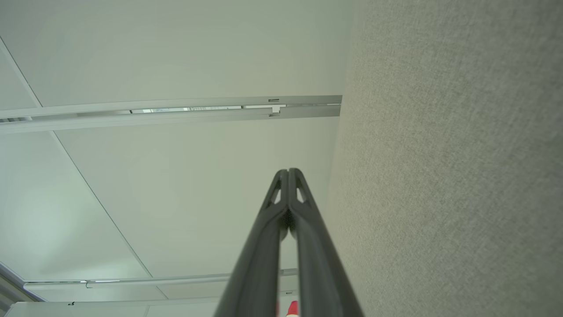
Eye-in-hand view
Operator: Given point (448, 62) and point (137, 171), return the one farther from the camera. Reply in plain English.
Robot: Of the two, point (448, 62) and point (137, 171), the farther is point (137, 171).
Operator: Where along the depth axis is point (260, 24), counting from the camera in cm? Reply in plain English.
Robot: Point (260, 24) lies at roughly 53.2 centimeters from the camera.
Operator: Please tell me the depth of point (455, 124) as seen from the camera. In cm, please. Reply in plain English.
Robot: From where the picture was taken, point (455, 124) is about 14.4 centimeters away.
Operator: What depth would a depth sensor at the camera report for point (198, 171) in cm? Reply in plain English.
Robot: The camera sees point (198, 171) at a depth of 76.6 centimeters.
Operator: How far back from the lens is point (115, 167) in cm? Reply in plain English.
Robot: Point (115, 167) sits 73.4 centimeters from the camera.
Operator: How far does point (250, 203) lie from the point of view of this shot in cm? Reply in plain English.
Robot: The depth of point (250, 203) is 87.2 centimeters.
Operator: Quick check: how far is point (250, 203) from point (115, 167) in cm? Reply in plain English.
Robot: The distance separating point (250, 203) and point (115, 167) is roughly 49.4 centimeters.
